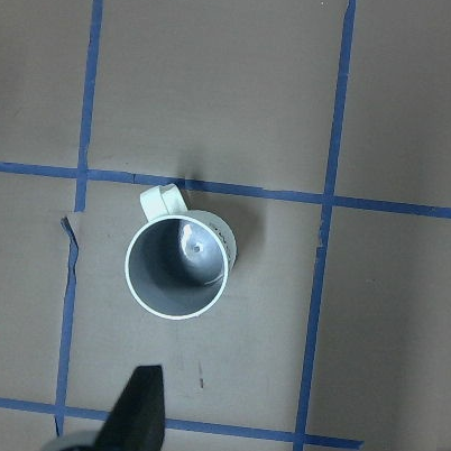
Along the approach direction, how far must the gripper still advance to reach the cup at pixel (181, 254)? Roughly 0.341 m
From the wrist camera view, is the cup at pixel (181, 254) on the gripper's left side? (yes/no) Yes
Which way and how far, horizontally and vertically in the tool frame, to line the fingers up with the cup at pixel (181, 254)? 0.107 m left; 0.040 m down
